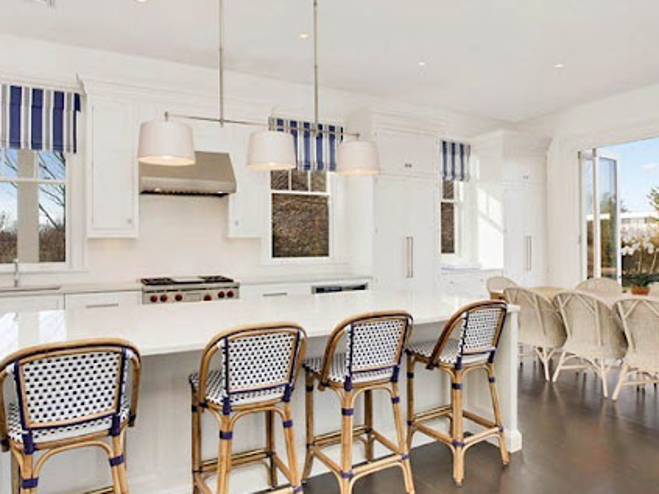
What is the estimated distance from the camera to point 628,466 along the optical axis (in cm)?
276

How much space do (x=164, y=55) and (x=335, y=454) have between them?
379 cm

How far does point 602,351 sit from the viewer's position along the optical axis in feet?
12.7

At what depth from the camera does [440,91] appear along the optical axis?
18.4ft

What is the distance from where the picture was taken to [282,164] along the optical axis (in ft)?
9.01

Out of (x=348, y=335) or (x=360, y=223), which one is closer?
(x=348, y=335)

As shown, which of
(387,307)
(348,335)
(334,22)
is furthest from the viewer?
(334,22)

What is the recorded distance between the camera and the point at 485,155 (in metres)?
6.53

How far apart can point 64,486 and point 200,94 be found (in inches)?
137

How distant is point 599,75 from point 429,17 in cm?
243

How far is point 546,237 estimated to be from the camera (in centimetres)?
672

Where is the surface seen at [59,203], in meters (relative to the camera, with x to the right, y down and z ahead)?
(-2.44, -0.40, 4.54)

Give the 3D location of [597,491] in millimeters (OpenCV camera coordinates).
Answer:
(1381, 1259, 2496)

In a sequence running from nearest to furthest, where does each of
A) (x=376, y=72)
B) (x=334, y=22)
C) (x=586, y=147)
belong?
(x=334, y=22), (x=376, y=72), (x=586, y=147)

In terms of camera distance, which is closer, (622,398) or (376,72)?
(622,398)

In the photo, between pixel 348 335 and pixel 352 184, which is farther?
pixel 352 184

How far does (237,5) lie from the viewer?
362 centimetres

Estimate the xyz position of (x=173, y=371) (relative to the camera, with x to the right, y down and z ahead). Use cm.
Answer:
(-74, 59, 237)

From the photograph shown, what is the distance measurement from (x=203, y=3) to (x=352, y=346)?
9.08 ft

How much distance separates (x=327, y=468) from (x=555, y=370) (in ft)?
9.24

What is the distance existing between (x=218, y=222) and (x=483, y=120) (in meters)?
4.00

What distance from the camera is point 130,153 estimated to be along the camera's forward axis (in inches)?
174

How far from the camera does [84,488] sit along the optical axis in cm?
217
